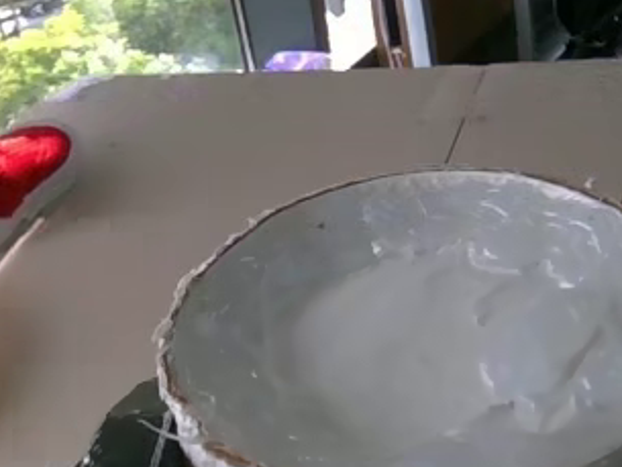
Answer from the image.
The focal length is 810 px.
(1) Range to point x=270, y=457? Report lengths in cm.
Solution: about 6.4 centimetres
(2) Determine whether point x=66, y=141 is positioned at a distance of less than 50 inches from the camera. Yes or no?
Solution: yes
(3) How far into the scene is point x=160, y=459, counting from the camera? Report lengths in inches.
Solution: about 2.8 inches
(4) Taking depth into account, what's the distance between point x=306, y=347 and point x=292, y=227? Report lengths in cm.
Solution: about 2.0 centimetres
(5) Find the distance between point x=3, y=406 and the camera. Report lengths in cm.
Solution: about 35.8 centimetres
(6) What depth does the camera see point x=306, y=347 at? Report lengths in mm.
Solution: about 79 millimetres
